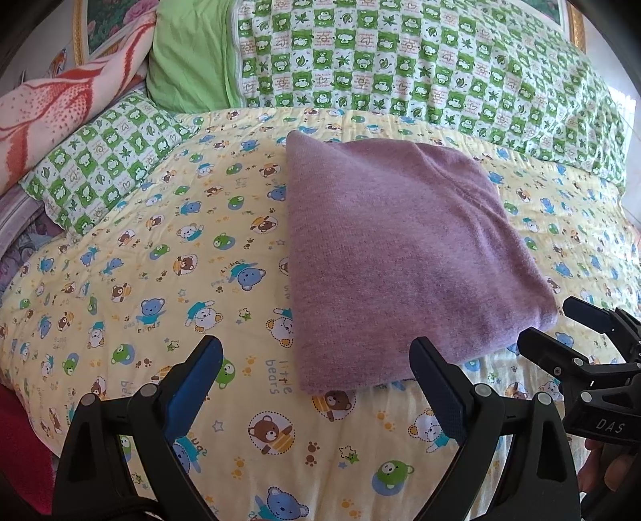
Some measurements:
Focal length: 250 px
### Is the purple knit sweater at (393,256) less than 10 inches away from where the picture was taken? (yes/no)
Yes

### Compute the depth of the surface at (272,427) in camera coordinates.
6 inches

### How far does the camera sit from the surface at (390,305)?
6 inches

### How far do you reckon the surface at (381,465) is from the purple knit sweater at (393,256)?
6 inches

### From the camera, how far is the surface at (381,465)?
5 inches

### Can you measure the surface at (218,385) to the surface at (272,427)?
2 inches

